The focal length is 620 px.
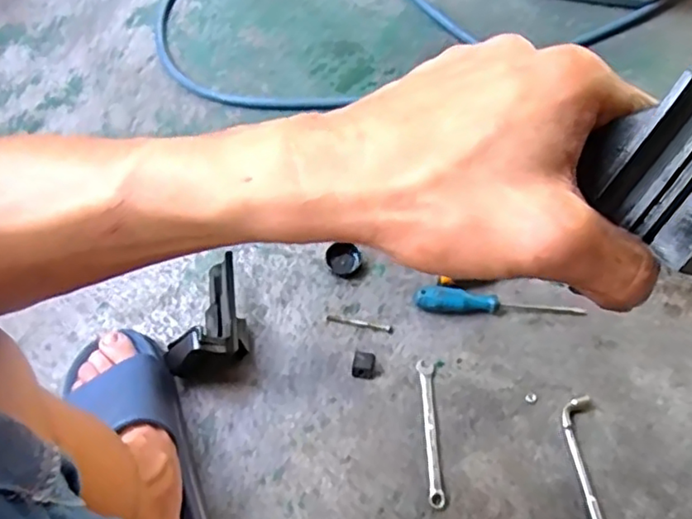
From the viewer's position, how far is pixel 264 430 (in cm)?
67.6

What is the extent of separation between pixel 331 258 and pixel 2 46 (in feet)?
2.442

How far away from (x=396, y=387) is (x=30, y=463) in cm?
49.8

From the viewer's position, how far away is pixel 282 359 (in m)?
0.712

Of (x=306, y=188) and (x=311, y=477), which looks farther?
(x=311, y=477)

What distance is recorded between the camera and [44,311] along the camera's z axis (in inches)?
30.14

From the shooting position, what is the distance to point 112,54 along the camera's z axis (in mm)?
1006

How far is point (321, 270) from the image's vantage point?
2.502ft

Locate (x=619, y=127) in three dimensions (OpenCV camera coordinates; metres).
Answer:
(0.091, -0.044, 0.205)

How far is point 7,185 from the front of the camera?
215mm

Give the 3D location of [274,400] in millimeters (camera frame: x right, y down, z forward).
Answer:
(-80, 158, 691)

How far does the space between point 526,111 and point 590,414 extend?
56.6cm

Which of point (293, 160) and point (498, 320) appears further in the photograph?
point (498, 320)

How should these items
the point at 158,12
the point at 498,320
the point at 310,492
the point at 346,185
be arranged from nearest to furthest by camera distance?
1. the point at 346,185
2. the point at 310,492
3. the point at 498,320
4. the point at 158,12

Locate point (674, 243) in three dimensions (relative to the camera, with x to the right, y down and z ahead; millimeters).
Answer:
(106, -5, 199)

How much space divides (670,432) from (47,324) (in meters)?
0.724

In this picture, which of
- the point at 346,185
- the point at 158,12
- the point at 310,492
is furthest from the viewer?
the point at 158,12

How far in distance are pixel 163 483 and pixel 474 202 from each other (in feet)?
1.519

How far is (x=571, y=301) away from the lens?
2.389 feet

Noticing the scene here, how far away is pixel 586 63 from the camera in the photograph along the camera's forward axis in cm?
19.6

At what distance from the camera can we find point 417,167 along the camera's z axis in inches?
7.54

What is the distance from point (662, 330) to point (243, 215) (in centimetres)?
65.5

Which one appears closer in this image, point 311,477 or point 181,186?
point 181,186
